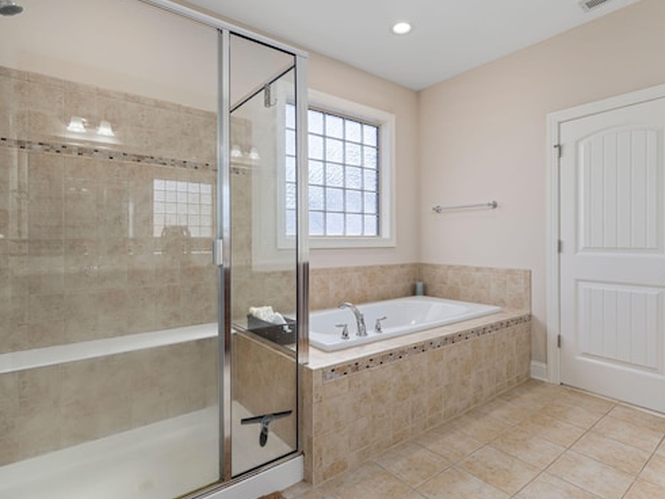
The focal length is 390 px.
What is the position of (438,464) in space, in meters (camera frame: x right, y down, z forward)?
(0.52, 1.05, 1.85)

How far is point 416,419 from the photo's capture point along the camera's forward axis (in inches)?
83.2

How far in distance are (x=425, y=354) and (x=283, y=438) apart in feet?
2.88

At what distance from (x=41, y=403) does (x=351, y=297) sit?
2053mm

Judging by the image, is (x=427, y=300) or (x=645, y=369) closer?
(x=645, y=369)

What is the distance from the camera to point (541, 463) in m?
1.82

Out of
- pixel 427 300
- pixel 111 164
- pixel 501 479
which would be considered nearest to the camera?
pixel 501 479

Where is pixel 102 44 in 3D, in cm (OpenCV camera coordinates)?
(-120, -108, 211)

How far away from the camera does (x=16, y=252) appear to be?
192cm

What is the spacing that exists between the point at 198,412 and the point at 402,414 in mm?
1113

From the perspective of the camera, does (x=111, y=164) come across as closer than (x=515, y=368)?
Yes

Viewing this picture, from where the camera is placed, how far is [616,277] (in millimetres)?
2450

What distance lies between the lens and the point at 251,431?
1822mm

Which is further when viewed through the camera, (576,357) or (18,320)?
(576,357)

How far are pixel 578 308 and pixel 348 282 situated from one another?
172 cm

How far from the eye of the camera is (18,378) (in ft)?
6.23

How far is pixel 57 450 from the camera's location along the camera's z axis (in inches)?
78.0

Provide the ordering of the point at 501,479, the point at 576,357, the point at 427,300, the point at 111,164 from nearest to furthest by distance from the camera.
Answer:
the point at 501,479, the point at 111,164, the point at 576,357, the point at 427,300

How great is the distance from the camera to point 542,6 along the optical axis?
2392 millimetres

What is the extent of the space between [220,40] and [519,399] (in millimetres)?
2740

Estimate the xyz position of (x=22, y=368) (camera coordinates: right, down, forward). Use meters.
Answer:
(-1.45, 0.56, 1.91)

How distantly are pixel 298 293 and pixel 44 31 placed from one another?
1.77m

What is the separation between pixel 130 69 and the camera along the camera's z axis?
7.30 feet
